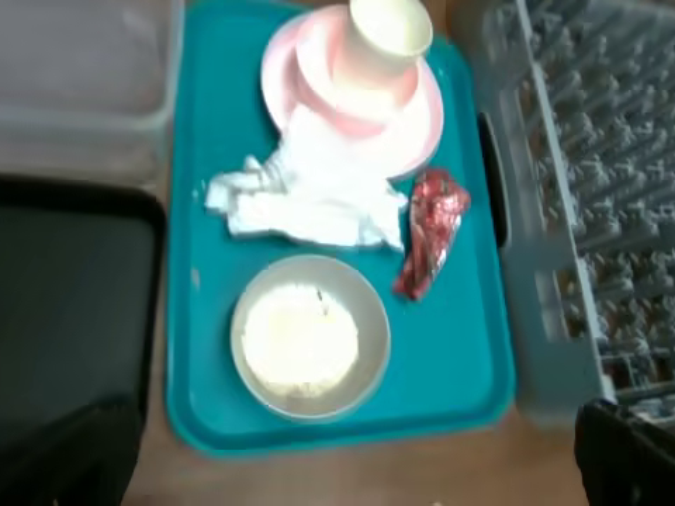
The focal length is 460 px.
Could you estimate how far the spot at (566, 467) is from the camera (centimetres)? 42.9 cm.
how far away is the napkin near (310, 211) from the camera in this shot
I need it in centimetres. 38.9 cm.
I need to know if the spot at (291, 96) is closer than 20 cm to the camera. No.
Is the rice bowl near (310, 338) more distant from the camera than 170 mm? Yes.
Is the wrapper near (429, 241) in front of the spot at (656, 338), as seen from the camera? Yes.
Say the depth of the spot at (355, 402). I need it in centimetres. 33.4 cm.
